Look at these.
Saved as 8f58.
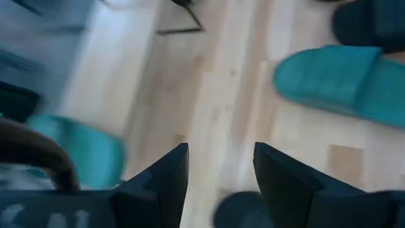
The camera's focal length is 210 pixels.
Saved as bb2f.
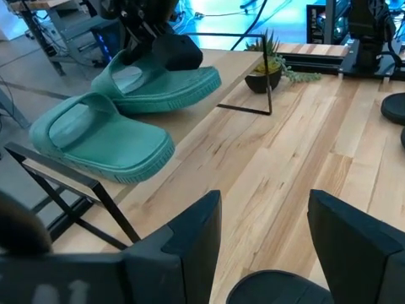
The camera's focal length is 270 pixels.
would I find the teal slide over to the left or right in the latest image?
Left
